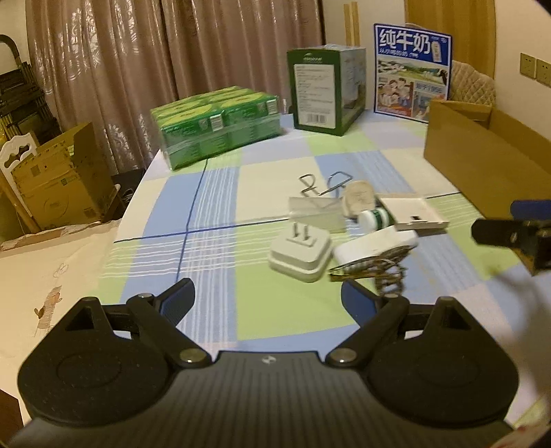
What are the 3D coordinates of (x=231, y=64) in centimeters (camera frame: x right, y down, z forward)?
(-21.2, -89.5, 128.9)

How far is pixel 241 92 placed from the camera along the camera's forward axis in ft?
1.96

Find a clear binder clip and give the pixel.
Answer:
(318, 210)

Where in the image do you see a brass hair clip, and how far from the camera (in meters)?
(373,270), 0.264 meters

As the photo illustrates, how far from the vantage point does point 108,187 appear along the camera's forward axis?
108.1 cm

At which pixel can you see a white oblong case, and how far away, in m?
(375,243), 0.285 m

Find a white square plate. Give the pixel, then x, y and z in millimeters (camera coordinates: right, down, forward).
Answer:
[413, 214], at (207, -7, 326)

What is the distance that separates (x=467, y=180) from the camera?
337 millimetres

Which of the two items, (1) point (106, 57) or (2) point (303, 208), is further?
(1) point (106, 57)

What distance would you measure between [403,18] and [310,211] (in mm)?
744

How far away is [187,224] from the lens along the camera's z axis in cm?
37.1

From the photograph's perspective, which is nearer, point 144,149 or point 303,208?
point 303,208

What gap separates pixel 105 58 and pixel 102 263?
4.117ft

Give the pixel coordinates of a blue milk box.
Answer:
[411, 72]

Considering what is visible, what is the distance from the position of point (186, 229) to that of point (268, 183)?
159mm

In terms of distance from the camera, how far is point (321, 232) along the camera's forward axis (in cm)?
29.2

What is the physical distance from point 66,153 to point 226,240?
0.90m

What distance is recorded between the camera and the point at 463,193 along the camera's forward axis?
354 mm

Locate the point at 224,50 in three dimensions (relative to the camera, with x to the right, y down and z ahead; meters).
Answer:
(-0.253, -0.973, 1.240)

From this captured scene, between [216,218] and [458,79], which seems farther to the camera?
[458,79]

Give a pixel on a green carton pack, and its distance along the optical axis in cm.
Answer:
(216, 125), 49.4 cm

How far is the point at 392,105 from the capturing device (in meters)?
0.64

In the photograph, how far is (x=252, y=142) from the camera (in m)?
0.57
